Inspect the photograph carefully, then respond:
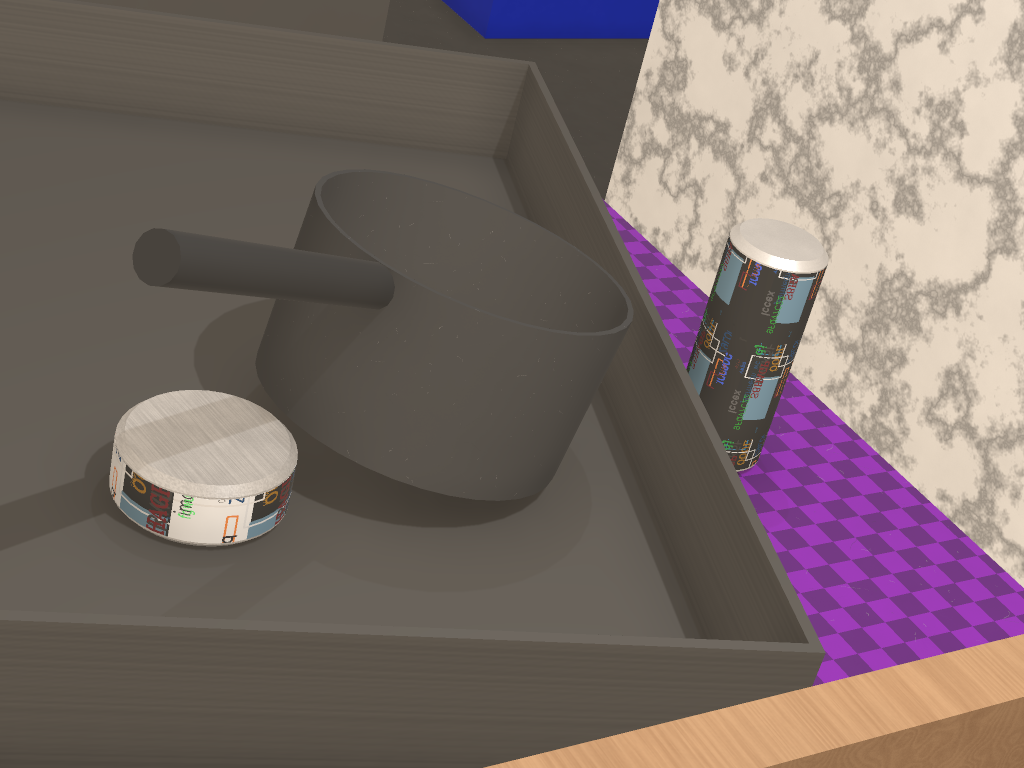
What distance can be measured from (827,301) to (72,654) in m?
0.805

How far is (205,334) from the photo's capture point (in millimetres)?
974

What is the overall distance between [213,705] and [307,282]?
0.583 feet

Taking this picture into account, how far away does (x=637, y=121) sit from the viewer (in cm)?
152.2

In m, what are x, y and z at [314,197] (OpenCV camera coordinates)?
(-0.095, -0.090, 0.861)

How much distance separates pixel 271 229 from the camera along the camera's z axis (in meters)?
1.092

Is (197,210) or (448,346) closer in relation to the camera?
(448,346)

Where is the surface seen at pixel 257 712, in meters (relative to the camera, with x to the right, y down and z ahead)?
(-0.099, 0.128, 0.695)

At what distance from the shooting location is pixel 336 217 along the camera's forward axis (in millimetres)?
925

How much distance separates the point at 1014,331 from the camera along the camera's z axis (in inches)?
46.74

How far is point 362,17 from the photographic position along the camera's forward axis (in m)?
1.492

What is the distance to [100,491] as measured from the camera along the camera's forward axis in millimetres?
839

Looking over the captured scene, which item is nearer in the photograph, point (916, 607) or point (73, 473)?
point (73, 473)

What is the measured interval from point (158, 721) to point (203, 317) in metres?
0.346

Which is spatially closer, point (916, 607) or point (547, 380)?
point (547, 380)

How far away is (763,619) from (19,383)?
38.9 cm

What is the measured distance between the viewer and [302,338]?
2.788ft
